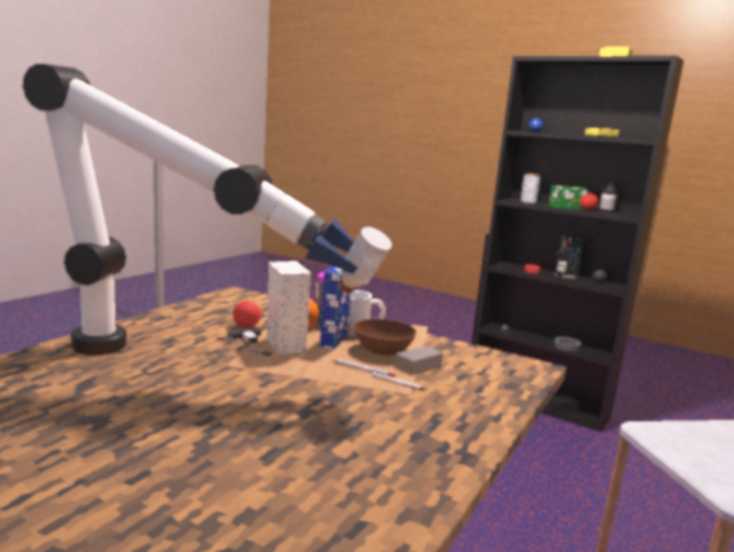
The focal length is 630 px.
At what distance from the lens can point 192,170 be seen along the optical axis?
112.0cm

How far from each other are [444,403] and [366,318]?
0.365 m

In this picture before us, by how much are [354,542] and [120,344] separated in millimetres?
722

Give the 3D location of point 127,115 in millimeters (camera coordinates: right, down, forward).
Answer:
(-435, -292, 1124)

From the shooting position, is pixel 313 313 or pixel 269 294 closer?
pixel 269 294

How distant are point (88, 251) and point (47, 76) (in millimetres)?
323

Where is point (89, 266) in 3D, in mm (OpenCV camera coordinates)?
(-535, -18, 1179)

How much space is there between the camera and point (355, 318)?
1.447 meters

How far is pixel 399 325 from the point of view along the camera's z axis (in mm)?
1431

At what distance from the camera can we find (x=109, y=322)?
1.242m

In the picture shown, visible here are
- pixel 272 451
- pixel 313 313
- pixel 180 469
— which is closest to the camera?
pixel 180 469

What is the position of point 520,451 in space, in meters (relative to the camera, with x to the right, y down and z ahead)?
(0.611, 0.700, 2.535)

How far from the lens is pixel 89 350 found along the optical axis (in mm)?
1212

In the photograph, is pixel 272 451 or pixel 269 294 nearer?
pixel 272 451

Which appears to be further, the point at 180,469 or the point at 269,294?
the point at 269,294

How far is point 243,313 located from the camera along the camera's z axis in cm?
142.2

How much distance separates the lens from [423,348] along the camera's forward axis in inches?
52.68

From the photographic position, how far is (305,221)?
1115 millimetres

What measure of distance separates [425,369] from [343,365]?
0.552ft

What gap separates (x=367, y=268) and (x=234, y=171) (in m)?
0.289

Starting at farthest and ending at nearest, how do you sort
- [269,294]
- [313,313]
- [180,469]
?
[313,313] > [269,294] > [180,469]

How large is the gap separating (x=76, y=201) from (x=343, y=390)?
24.52 inches

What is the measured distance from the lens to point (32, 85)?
1.112 meters
